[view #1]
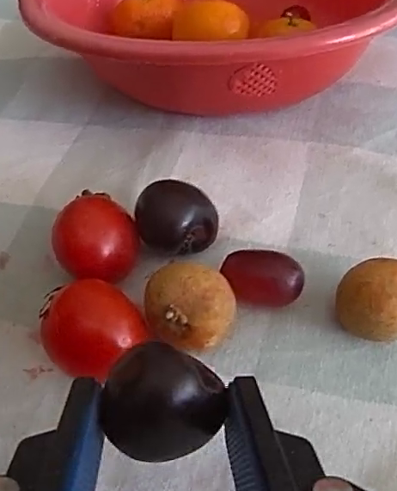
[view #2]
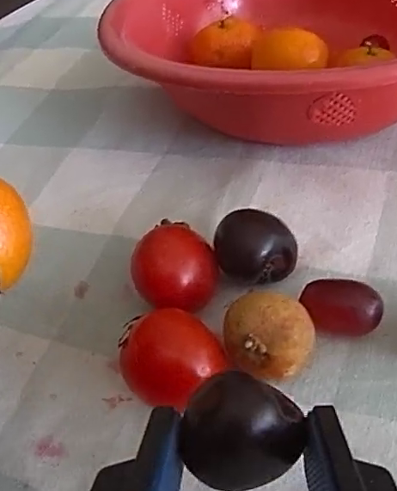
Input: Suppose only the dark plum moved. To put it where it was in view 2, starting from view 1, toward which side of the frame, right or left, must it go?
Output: Right
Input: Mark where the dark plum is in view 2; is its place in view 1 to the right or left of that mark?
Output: Left
